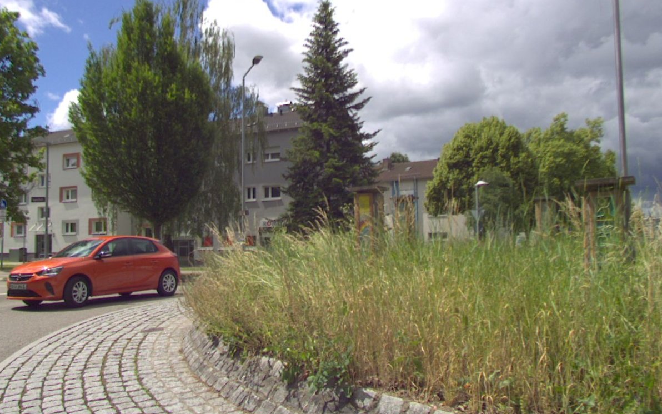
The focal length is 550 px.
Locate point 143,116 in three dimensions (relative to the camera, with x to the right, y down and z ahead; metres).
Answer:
(-6.44, -3.05, 18.39)

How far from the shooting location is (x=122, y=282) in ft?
37.2

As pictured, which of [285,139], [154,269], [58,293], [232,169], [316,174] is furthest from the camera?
[285,139]

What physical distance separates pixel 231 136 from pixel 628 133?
2640 cm

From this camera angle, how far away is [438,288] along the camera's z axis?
12.7 feet

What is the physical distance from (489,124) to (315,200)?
2961cm

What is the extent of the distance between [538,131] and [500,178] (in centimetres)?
2522

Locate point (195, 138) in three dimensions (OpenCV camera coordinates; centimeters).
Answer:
(-505, -249, 2021)

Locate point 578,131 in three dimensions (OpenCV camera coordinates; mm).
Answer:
(27989, -8344, 69185)

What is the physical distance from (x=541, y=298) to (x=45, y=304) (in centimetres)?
1074

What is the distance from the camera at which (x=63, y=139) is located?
1915 inches

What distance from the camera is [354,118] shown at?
109 feet

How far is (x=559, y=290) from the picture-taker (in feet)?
11.6

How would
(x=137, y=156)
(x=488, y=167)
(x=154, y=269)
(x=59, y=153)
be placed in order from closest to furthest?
1. (x=154, y=269)
2. (x=137, y=156)
3. (x=59, y=153)
4. (x=488, y=167)

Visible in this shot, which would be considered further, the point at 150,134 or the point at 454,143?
the point at 454,143

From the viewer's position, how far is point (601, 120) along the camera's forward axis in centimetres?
6753

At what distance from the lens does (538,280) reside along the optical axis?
12.2 ft

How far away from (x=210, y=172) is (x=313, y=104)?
15.5m

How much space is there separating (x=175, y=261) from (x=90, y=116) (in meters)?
8.35

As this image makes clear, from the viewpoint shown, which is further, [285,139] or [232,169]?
[285,139]

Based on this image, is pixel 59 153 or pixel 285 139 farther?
pixel 59 153

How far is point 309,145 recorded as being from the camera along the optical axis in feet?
110

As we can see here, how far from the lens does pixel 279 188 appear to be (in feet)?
131
